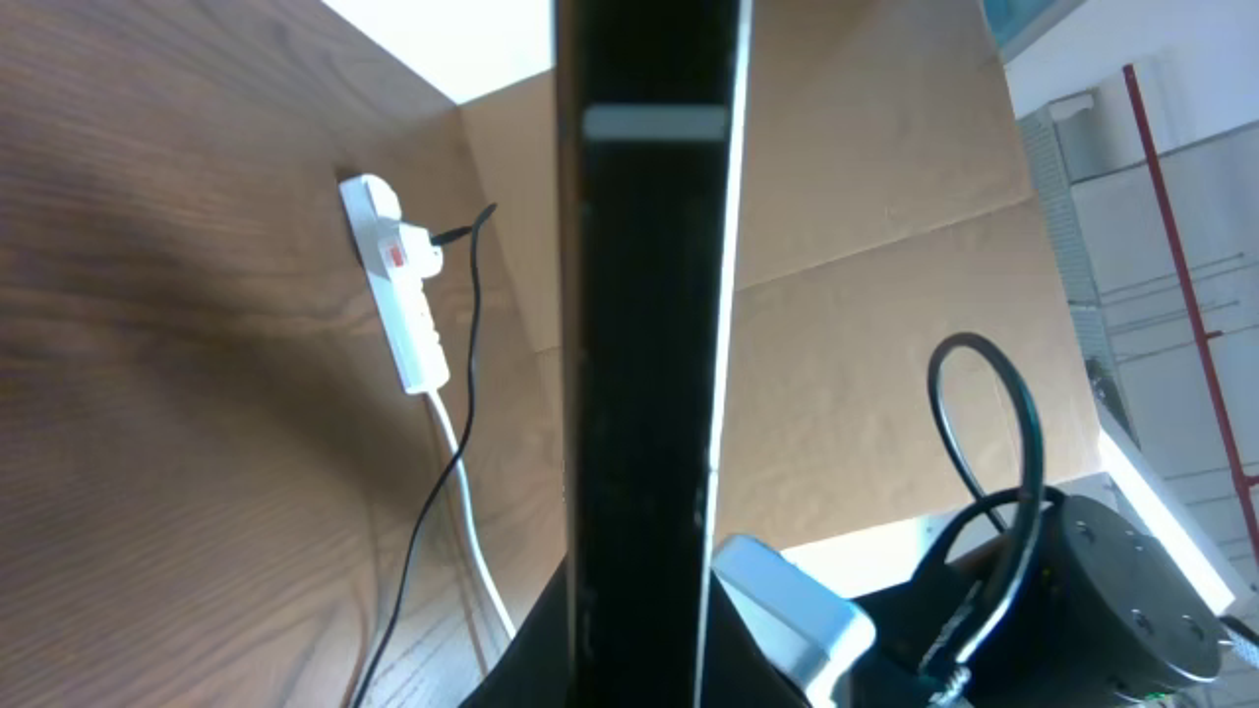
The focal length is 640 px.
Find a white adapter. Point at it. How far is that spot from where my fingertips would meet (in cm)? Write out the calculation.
Where the fingertips would meet: at (627, 580), depth ~ 9.5 cm
White adapter: at (400, 254), depth ~ 56.3 cm
Forward = object depth - fingertip depth = 56.3 - 9.5 = 46.8 cm
Right of the fingertips ~ -20.5 cm
Down from the fingertips ~ -12.2 cm
Total distance = sqrt(forward**2 + right**2 + down**2) = sqrt(46.8**2 + (-20.5)**2 + (-12.2)**2) = 52.5 cm
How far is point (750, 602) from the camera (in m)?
0.148
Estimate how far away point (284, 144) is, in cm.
51.6
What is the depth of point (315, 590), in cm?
40.8
